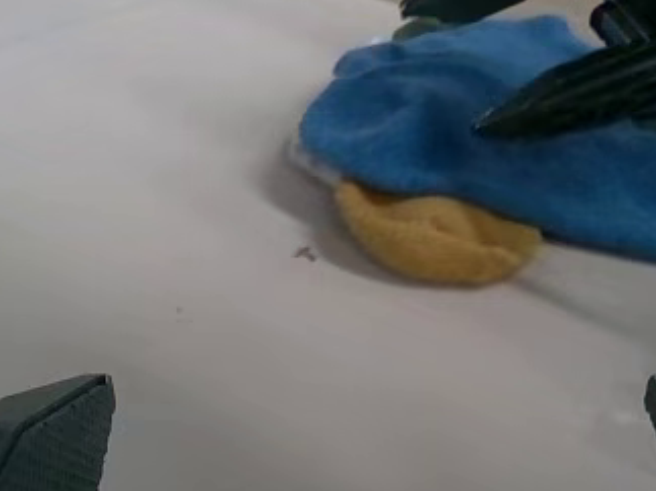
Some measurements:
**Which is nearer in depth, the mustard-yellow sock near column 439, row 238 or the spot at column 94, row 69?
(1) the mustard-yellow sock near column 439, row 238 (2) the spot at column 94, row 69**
1

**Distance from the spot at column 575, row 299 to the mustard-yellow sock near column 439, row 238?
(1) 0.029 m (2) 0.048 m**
2

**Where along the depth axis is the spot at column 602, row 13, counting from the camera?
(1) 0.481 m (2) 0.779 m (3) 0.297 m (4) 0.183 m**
3

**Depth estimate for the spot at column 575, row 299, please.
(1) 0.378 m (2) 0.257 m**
2

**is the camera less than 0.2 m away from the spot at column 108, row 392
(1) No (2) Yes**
2

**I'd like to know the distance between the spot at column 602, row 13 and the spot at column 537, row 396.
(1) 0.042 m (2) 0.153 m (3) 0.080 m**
2

